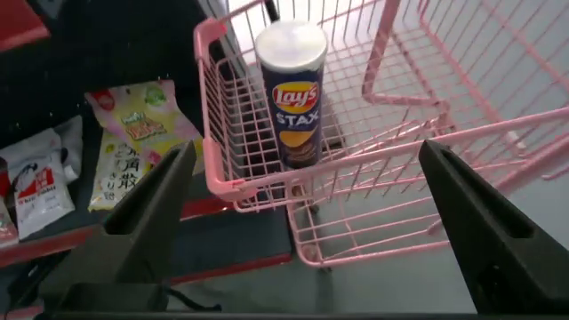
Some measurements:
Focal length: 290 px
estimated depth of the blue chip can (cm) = 29.4
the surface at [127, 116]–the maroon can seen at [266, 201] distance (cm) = Not in view
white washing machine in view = False
